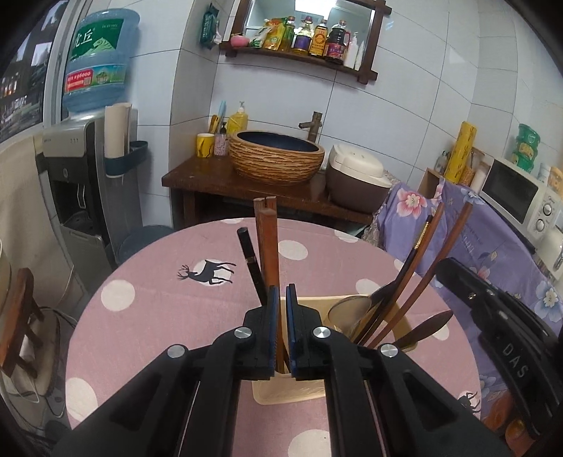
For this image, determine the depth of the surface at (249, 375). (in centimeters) 6.7 cm
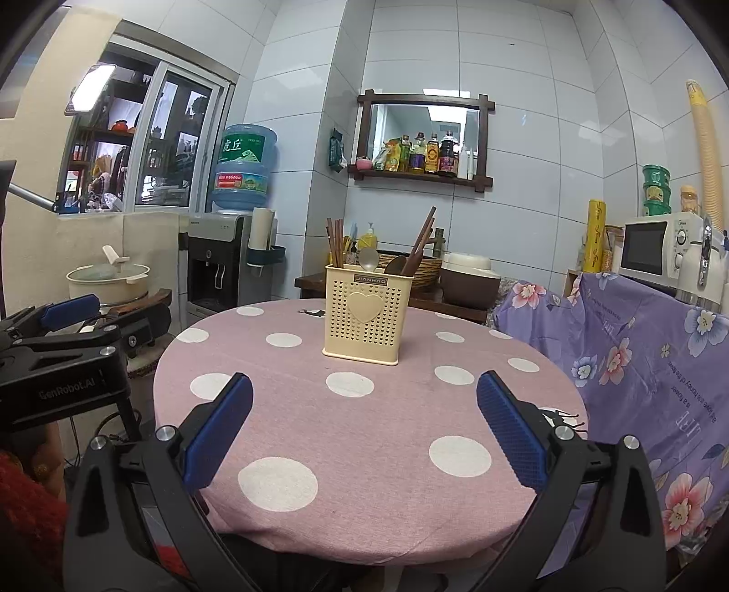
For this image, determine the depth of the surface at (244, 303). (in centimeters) 114.1 cm
